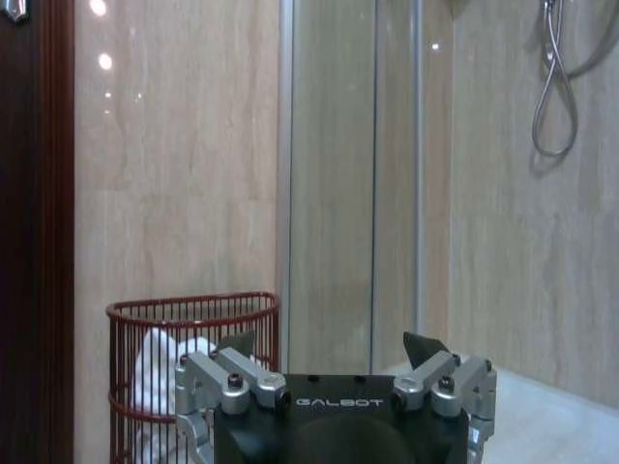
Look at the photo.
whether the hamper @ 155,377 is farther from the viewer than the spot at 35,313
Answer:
no
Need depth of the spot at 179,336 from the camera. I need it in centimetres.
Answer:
The spot at 179,336 sits about 61.8 centimetres away.
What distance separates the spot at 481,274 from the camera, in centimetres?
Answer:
Roughly 129.7 centimetres.
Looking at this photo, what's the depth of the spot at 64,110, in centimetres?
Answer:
67.2 centimetres or so.
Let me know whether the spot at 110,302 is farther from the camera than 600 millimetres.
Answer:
yes
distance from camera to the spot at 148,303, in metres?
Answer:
Approximately 0.763 metres.
